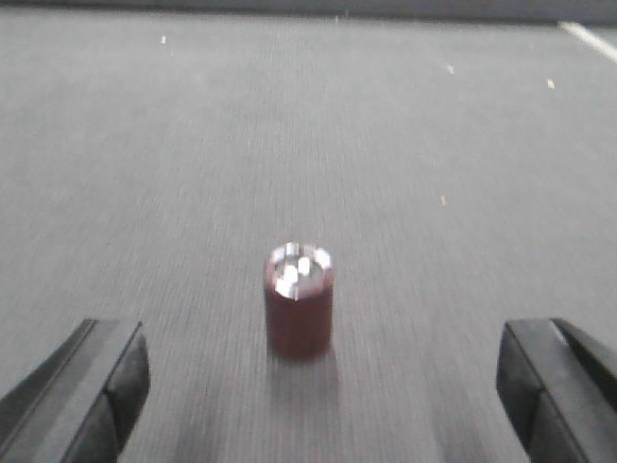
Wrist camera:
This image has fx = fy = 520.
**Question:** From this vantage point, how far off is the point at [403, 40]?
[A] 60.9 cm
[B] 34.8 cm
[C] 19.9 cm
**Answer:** A

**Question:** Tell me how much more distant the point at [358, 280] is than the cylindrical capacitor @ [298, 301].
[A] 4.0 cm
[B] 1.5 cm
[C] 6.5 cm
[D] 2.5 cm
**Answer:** C

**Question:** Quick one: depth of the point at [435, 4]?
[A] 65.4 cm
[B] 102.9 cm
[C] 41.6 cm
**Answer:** A

